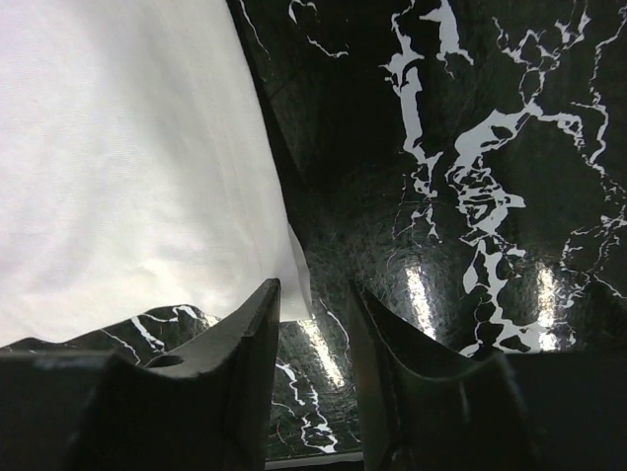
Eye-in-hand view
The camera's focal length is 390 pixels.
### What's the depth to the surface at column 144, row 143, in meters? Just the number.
0.145

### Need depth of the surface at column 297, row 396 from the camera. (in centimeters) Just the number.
23.7

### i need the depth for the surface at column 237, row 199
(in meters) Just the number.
0.155

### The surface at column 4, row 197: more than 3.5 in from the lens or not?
Yes

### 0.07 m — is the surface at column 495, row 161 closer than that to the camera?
No

